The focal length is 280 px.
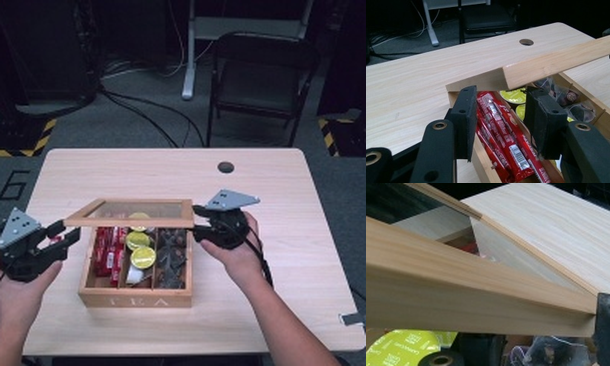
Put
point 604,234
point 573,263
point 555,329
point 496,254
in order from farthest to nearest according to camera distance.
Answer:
point 604,234
point 573,263
point 496,254
point 555,329

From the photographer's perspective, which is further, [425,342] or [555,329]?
[425,342]

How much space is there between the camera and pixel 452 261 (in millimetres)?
66

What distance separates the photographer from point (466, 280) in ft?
0.205

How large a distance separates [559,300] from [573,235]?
382 millimetres

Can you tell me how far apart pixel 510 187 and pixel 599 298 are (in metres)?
0.544

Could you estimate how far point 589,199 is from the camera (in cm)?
174.5

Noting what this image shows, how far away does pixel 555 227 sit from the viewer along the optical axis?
1.525 feet

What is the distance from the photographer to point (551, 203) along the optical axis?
1.744 feet

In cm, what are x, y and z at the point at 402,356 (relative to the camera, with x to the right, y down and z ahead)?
(-5.9, 5.8, 19.8)

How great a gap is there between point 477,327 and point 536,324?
2.2cm

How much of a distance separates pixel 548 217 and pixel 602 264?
0.492ft

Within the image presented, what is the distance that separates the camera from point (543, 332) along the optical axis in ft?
0.287

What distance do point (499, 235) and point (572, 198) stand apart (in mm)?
305

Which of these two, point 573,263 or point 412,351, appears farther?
point 573,263

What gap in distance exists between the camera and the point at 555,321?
3.41 inches

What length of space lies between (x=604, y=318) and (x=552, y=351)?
0.434 ft

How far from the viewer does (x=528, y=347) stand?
0.220m

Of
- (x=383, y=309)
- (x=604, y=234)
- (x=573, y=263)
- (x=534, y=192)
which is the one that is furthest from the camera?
(x=534, y=192)

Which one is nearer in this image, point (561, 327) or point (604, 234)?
point (561, 327)

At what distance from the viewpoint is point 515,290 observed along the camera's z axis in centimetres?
7.3

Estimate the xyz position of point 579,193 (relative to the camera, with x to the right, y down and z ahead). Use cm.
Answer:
(58.5, -51.9, 173.9)

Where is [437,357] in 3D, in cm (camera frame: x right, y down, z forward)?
(-1.3, 2.2, 7.2)
